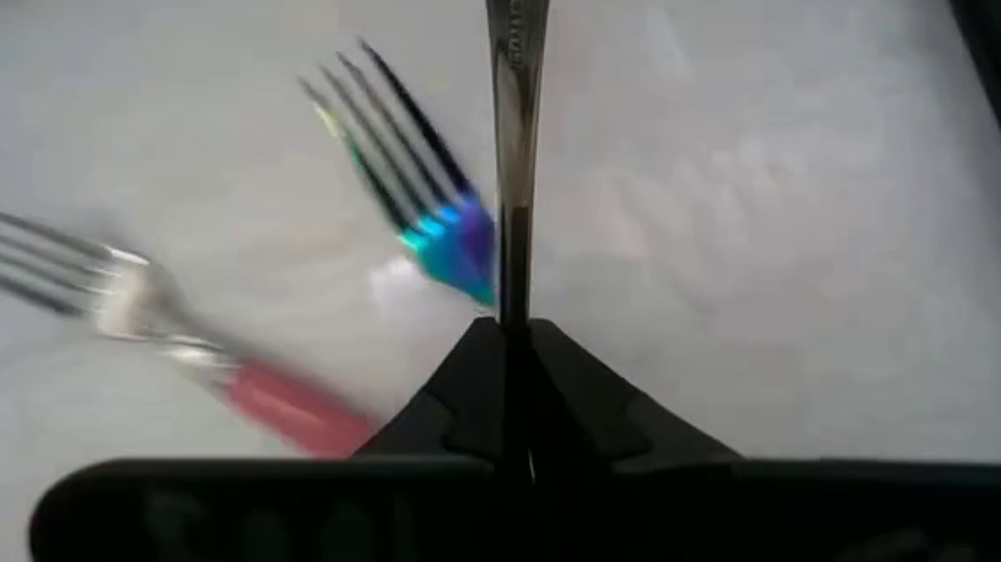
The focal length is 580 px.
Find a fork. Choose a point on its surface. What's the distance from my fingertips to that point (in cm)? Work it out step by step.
Where the fingertips would meet: at (516, 346), depth ≈ 10.9 cm
Fork: at (429, 204), depth ≈ 15.3 cm
Forward = object depth − fingertip depth = 15.3 − 10.9 = 4.4 cm
Right of the fingertips ≈ -1.9 cm
Down from the fingertips ≈ -3.0 cm
Straight-line distance = √(forward² + right² + down²) = √(4.4² + (-1.9)² + (-3.0)²) = 5.7 cm
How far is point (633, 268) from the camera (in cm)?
13.8
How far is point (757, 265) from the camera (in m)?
0.131
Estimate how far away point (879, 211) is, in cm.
12.5
